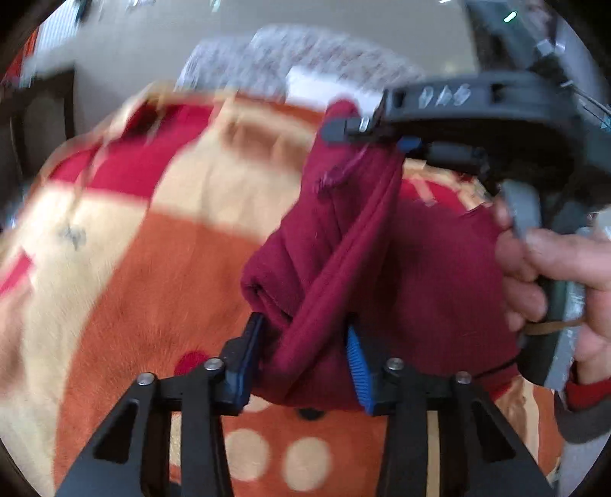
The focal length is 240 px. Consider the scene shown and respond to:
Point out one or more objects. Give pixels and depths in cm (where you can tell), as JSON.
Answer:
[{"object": "patterned blanket", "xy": [153, 248], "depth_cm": 16.4}, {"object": "maroon fleece garment", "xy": [382, 267]}]

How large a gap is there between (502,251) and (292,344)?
126 mm

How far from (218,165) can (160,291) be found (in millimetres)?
134

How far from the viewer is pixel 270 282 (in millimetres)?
112

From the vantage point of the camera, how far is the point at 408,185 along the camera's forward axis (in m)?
0.383

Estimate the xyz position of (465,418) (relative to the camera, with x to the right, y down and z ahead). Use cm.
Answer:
(4.8, 4.8, 4.5)

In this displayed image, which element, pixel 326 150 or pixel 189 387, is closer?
pixel 189 387

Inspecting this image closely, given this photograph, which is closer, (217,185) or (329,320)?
(329,320)

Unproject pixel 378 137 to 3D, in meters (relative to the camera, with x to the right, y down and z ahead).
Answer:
(0.041, -0.065, 0.112)

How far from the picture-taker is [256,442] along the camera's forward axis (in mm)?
114

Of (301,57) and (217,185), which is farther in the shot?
(301,57)

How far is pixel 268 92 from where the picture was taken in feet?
2.075

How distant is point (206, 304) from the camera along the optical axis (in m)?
0.160

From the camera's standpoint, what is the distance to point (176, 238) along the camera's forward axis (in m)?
0.174

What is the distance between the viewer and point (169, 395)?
6.1 cm

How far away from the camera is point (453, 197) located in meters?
0.390

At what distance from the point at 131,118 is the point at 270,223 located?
0.334 m

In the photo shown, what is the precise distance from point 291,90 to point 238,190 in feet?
2.045
